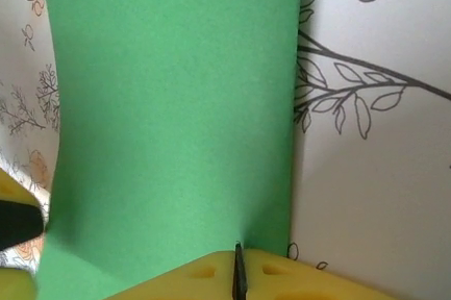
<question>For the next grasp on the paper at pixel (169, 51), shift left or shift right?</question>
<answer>Left</answer>
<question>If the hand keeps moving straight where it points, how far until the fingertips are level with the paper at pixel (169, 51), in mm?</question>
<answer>Approx. 23 mm</answer>
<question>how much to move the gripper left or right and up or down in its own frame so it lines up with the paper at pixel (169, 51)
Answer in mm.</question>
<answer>Left: 16 mm, up: 45 mm</answer>
